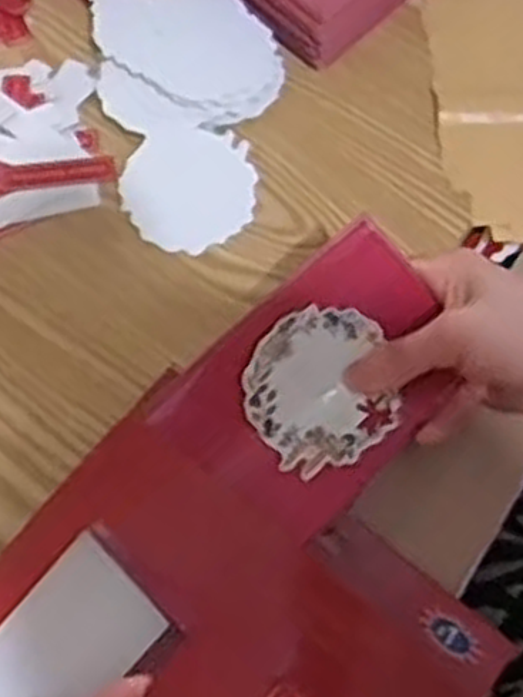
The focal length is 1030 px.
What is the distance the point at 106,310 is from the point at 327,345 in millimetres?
115

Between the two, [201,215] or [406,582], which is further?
[201,215]

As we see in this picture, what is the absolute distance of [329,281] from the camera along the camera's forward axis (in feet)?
1.468

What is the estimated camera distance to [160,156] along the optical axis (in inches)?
20.67

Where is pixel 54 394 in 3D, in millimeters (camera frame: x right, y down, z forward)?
(-93, 19, 489)

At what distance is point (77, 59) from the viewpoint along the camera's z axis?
562 mm

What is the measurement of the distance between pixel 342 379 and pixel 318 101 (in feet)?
0.566

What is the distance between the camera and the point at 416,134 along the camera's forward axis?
0.535 m

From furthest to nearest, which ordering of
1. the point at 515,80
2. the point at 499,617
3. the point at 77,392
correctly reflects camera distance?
the point at 499,617, the point at 515,80, the point at 77,392

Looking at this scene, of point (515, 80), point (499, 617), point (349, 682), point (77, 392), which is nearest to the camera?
point (349, 682)

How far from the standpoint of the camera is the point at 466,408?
18.67 inches

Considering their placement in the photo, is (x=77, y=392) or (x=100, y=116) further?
(x=100, y=116)

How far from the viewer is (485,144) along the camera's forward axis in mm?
525

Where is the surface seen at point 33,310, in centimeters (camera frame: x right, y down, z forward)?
(-10.8, -2.0, 50.5)

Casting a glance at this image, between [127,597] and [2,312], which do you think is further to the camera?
[2,312]

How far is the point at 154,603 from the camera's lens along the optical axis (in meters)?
0.442

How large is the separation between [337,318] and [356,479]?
0.221 ft

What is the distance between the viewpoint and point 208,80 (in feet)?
1.760

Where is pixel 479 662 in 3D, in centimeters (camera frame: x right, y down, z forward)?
(8.9, 12.4, 43.9)

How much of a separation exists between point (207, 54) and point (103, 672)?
0.987 ft

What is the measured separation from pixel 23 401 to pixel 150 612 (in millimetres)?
113

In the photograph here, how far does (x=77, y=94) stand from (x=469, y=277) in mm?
236

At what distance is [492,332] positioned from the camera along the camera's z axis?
0.424 m
